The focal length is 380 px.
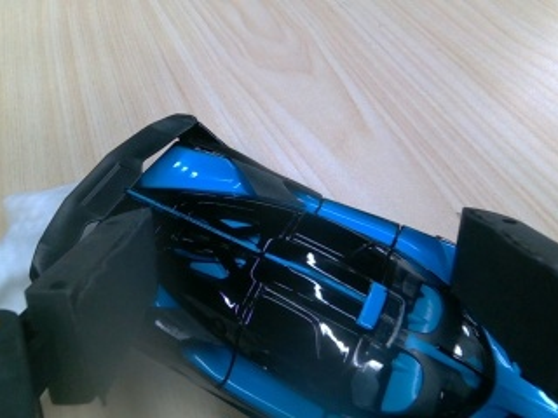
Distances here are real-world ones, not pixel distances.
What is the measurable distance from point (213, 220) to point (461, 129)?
0.119m

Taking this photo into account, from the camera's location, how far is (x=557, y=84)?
17.9cm

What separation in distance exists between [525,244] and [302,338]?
0.050 meters

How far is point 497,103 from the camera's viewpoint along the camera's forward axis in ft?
0.567

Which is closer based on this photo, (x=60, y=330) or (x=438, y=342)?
(x=60, y=330)

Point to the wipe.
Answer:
(9, 235)

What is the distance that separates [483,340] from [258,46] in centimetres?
17.5

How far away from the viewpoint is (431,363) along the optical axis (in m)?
0.089

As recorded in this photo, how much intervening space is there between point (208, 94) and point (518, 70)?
151 millimetres

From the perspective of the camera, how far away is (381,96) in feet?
0.583

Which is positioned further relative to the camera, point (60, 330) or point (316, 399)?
point (316, 399)

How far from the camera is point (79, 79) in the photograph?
0.192m

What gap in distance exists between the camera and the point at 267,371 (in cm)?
9.0

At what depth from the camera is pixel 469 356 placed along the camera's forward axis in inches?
3.43

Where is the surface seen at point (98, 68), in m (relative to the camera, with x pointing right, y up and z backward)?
(-0.095, 0.074, -0.197)

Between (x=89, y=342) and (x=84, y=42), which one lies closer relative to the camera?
(x=89, y=342)

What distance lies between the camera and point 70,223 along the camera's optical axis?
0.098 metres

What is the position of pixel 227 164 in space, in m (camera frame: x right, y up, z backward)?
(-0.016, 0.014, -0.120)
